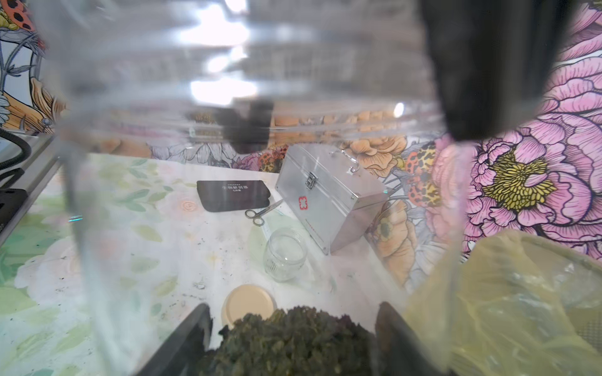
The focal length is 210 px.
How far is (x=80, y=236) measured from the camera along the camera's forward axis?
335 mm

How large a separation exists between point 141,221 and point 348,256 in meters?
0.46

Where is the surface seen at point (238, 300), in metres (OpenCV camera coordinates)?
(-0.093, 0.156, 0.341)

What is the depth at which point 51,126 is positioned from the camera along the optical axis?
1.602 feet

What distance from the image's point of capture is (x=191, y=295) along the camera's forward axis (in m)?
0.32

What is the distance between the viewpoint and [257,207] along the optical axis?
54.0 centimetres

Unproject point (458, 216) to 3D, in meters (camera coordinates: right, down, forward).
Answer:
(0.363, 0.041, 0.469)

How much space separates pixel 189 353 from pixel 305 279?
0.38 m

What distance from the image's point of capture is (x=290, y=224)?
544 millimetres

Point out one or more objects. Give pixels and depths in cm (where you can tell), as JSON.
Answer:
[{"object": "empty jar", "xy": [285, 257]}, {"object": "black pouch", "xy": [233, 195], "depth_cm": 53.6}, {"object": "silver metal case", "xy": [329, 195], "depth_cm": 49.9}]

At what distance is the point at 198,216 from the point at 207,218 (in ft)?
0.06

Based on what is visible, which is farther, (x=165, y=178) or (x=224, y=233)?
(x=165, y=178)

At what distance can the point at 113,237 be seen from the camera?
1.147 feet

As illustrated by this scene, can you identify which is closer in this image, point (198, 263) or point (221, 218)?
point (198, 263)

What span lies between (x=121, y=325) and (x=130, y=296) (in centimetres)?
3.5

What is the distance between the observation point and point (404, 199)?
1.896ft

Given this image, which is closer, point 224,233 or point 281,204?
point 224,233

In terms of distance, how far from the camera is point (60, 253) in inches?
12.22
